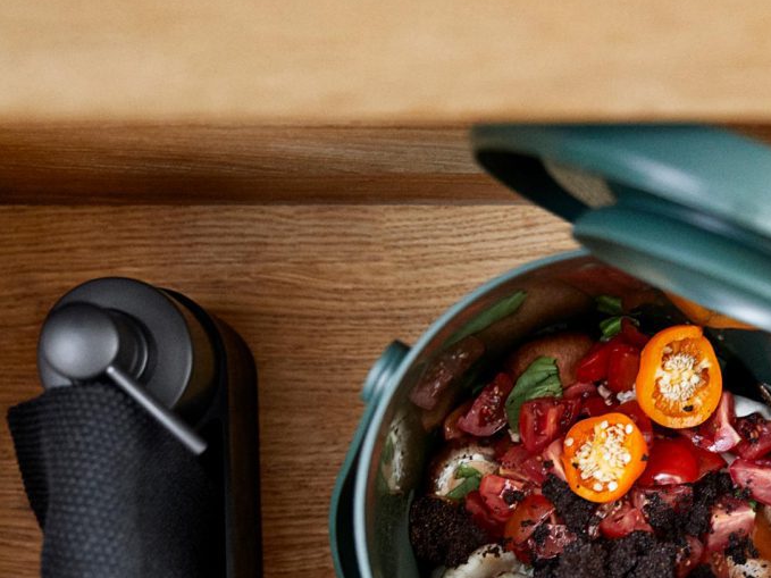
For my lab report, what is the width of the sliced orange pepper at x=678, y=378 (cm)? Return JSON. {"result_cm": 4.1}
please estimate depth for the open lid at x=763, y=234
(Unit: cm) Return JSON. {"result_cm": 55.6}
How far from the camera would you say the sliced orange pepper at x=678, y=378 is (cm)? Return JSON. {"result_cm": 69.2}
